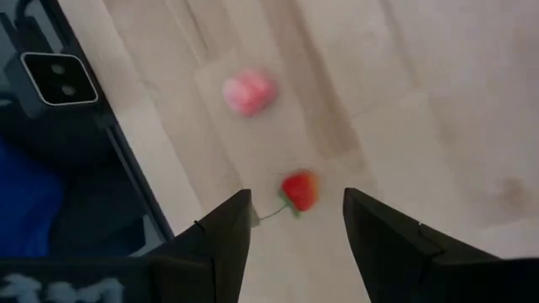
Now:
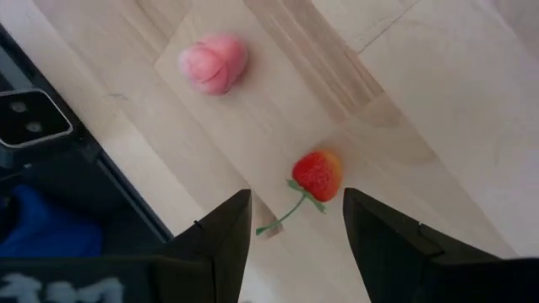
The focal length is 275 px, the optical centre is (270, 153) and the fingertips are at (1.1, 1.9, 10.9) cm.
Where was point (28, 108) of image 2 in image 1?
[65, 72]
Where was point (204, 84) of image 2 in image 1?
[239, 106]
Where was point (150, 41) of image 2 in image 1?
[196, 56]
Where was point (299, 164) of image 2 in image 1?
[289, 180]
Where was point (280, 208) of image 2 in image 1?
[264, 209]
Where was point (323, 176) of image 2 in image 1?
[306, 193]
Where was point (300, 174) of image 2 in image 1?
[288, 188]
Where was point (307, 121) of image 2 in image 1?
[300, 151]
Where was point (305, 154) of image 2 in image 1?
[294, 174]
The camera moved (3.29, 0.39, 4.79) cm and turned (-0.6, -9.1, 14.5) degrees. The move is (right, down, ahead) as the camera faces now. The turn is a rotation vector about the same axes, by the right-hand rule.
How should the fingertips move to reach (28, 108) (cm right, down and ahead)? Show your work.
Match in image 1: (65, 72)
Lens distortion: small
Without the rotation = (65, 72) rotated by (0.6, 9.1, -14.5) degrees = (113, 121)
Parallax in x = 113 - 28 = 85 px
Pixels from centre = 113 - 270 = -157 px
Depth = (focal length * move right - pixels from centre * move ahead) / parallax = (275 * 3.29 - (-157) * 4.79) / 85 = (904.75 - (-752.03)) / 85 = 1656.78 / 85 = 19.5 cm
Right of the camera: about -17.5 cm
Down from the camera: about -3.2 cm
From the fingertips = (right, down, depth) - fingertips = (-17.5, -3.2, 19.5) - (1.1, 1.9, 10.9) = (-18.6, -5.1, 8.6) cm
Between the fingers? no
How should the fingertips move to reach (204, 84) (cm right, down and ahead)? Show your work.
Match in image 1: (239, 106)
Lens distortion: small
Without the rotation = (239, 106) rotated by (0.6, 9.1, -14.5) degrees = (271, 107)
Parallax in x = 271 - 204 = 67 px
Pixels from centre = 271 - 270 = 1 px
Depth = (focal length * move right - pixels from centre * move ahead) / parallax = (275 * 3.29 - 1 * 4.79) / 67 = (904.75 - 4.79) / 67 = 899.96 / 67 = 13.4 cm
Right of the camera = (x - centre x) * depth / focal length = (204 - 270) * 13.4 / 275 = -3.2 cm
Down from the camera = (y - centre y) * depth / focal length = (84 - 153) * 13.4 / 275 = -3.4 cm
From the fingertips = (right, down, depth) - fingertips = (-3.2, -3.4, 13.4) - (1.1, 1.9, 10.9) = (-4.3, -5.3, 2.5) cm
Between the fingers? no
